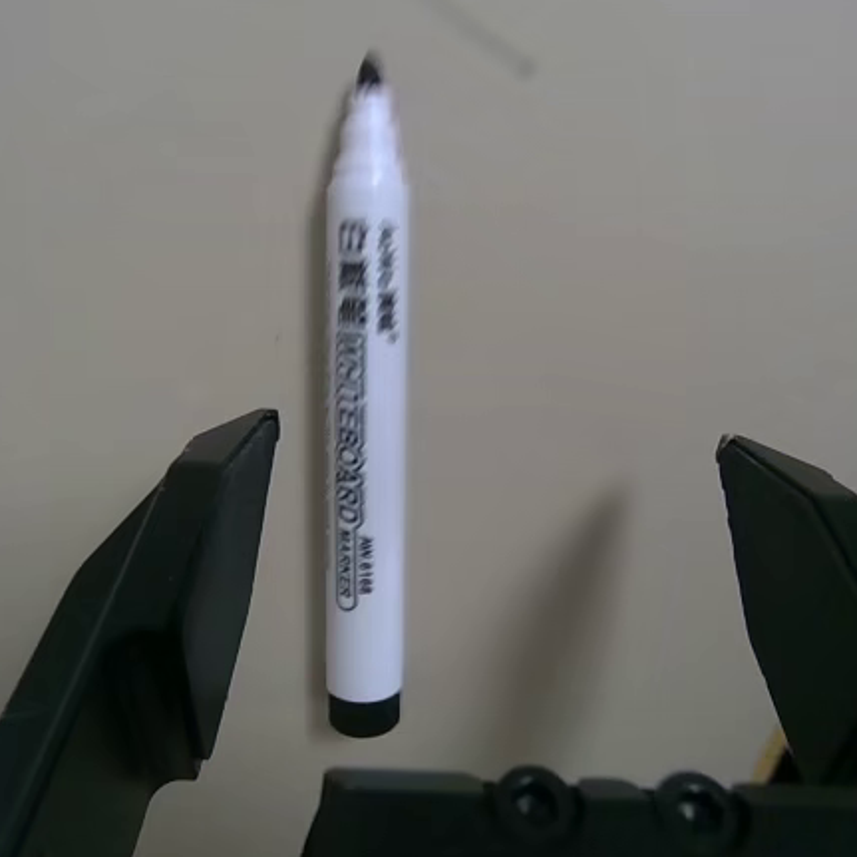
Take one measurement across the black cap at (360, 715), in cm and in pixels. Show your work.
Physical span: about 1.4 cm
Opposite edges: (331, 717), (398, 713)
Span in pixels = sqrt((398 - 331)^2 + (717 - 713)^2) = 67 px
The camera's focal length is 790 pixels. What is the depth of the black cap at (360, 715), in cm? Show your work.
Depth = focal length * physical span / span in pixels = 790 * 1.4 / 67 = 16.5 cm
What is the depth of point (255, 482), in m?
0.114
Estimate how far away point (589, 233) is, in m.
0.149
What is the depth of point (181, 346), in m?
0.145
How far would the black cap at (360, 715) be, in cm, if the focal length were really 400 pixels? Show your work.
Depth = focal length * physical span / span in pixels = 400 * 1.4 / 67 = 8.4 cm
